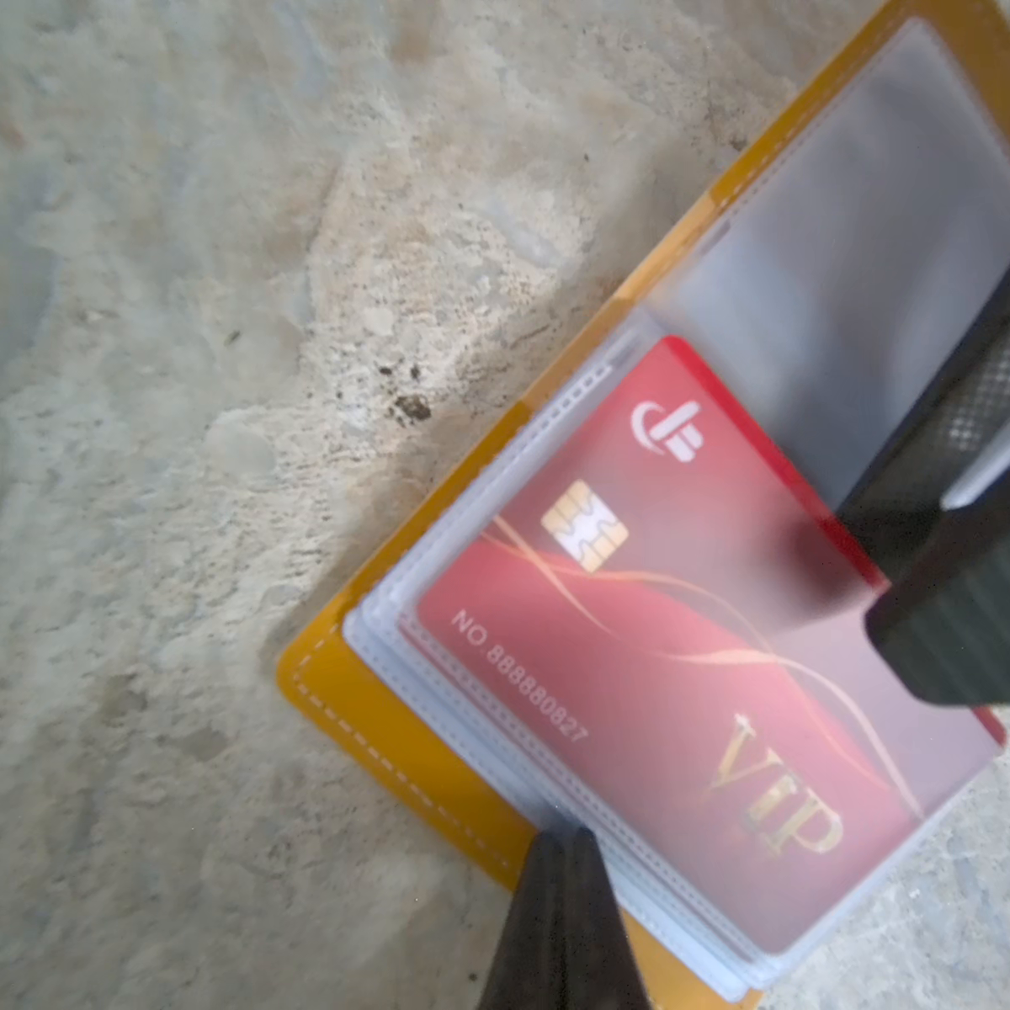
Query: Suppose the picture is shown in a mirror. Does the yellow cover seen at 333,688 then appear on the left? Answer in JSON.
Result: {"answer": "no"}
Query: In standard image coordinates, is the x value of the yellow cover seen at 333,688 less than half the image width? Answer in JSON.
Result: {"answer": "yes"}
